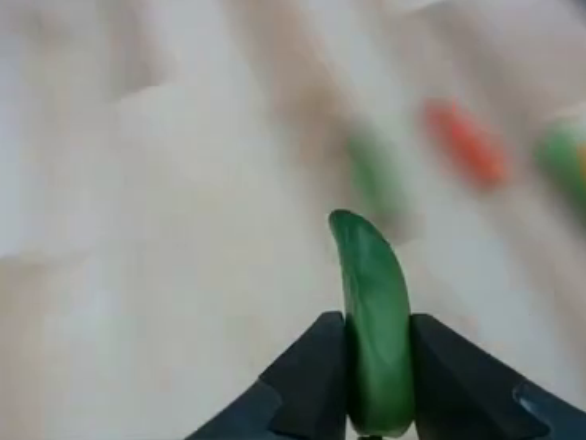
[INFO] depth to the spot at (210,236) (meters): 0.247
[INFO] range to the spot at (435,284) (meters): 0.212
[INFO] range the spot at (239,318) to the spot at (435,284) (meters): 0.085
